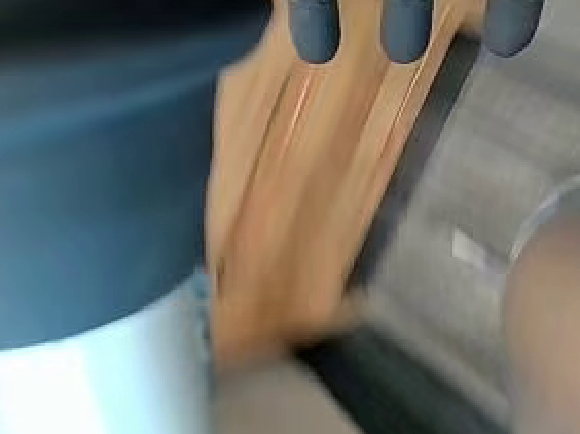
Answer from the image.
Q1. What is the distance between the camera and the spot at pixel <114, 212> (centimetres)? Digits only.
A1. 8

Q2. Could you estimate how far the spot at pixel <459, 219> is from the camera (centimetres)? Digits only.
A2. 77

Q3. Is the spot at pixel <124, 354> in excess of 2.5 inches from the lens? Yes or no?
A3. Yes

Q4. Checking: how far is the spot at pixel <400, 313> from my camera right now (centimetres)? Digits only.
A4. 83

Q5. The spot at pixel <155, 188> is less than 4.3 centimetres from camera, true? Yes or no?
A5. No

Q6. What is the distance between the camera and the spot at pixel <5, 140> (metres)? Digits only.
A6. 0.07

